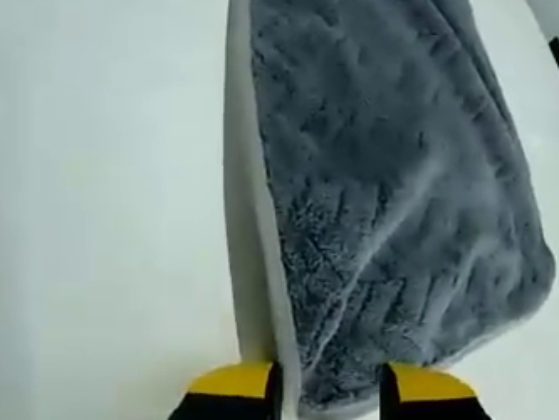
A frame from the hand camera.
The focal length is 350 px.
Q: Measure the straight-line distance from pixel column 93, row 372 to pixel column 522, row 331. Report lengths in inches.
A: That's roughly 12.3 inches.
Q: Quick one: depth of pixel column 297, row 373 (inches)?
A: The camera is 5.1 inches from pixel column 297, row 373.
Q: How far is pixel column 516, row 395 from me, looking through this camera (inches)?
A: Close to 8.7 inches.
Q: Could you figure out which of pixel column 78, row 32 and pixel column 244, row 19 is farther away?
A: Pixel column 244, row 19 is the more distant one.
